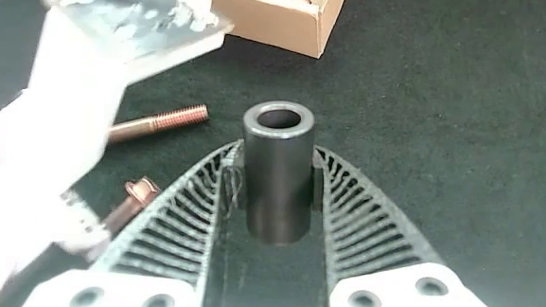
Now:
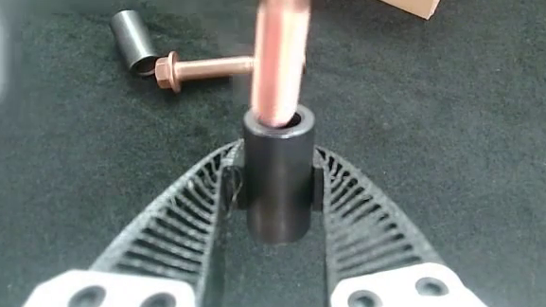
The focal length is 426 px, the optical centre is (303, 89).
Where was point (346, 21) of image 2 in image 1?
[245, 69]
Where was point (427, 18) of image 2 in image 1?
[317, 57]
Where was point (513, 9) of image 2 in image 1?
[392, 39]
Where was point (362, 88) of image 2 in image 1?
hidden
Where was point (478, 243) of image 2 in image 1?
hidden
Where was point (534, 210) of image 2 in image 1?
[424, 220]
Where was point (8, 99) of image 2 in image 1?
out of view
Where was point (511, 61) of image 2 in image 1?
[394, 86]
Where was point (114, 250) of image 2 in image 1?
on the gripper
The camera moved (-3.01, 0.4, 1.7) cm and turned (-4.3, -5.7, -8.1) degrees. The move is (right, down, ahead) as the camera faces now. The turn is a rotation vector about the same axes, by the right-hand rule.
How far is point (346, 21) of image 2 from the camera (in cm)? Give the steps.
In image 1: (245, 69)
Lens distortion: small
Corrected for the turn = (245, 69) rotated by (4.3, 5.7, 8.1) degrees = (293, 32)
Disparity in x = 293 - 346 = -53 px
Pixels from centre = 293 - 303 = -10 px
Depth = (focal length × move right - pixels from centre × move ahead) / disparity = (426 × (-3.01) - (-10) × 1.7) / (-53) = (-1282.26 - (-17)) / (-53) = -1265.26 / (-53) = 23.9 cm
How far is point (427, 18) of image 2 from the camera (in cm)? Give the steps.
In image 1: (317, 57)
Lens distortion: small
Corrected for the turn = (317, 57) rotated by (4.3, 5.7, 8.1) degrees = (367, 30)
Disparity in x = 367 - 427 = -60 px
Pixels from centre = 367 - 303 = 64 px
Depth = (focal length × move right - pixels from centre × move ahead) / disparity = (426 × (-3.01) - 64 × 1.7) / (-60) = (-1282.26 - 108.8) / (-60) = -1391.06 / (-60) = 23.2 cm
